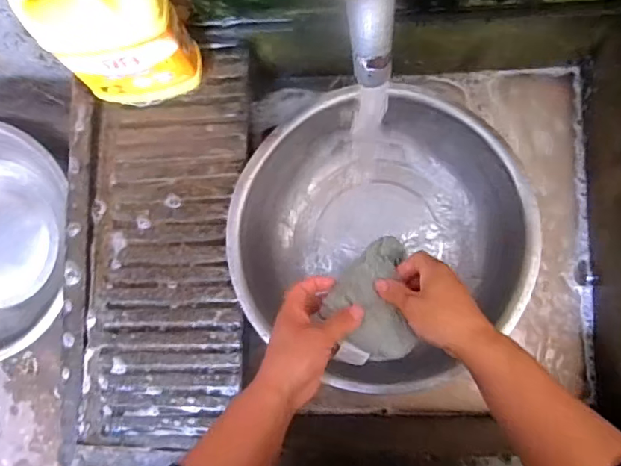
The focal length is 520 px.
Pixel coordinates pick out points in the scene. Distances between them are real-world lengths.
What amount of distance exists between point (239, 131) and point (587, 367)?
23.66 inches

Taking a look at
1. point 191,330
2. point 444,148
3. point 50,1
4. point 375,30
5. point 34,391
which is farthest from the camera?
point 34,391

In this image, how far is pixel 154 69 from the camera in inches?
25.38

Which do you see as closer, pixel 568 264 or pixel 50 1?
pixel 50 1

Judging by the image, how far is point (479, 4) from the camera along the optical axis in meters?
0.639

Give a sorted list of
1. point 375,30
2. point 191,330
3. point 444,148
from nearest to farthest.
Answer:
point 375,30
point 191,330
point 444,148

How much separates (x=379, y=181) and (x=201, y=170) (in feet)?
0.845

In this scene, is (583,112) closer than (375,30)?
No

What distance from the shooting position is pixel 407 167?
766 millimetres

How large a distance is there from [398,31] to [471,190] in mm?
239

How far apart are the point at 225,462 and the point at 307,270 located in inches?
15.18

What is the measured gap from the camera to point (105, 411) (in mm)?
674

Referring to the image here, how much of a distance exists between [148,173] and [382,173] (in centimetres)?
33.2

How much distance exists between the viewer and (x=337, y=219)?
0.779 m

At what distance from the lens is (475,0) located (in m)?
0.631

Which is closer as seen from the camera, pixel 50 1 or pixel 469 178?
pixel 50 1

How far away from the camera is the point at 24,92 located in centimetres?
99.8

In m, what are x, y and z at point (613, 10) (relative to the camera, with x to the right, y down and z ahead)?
(0.379, -0.278, 0.648)

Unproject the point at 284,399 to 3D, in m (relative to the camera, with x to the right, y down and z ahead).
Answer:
(-0.022, 0.144, 0.452)

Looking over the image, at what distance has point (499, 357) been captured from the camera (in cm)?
42.3

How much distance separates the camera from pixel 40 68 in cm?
90.1

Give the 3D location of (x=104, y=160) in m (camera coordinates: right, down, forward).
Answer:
(-0.284, -0.101, 0.729)

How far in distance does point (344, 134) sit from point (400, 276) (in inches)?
11.65
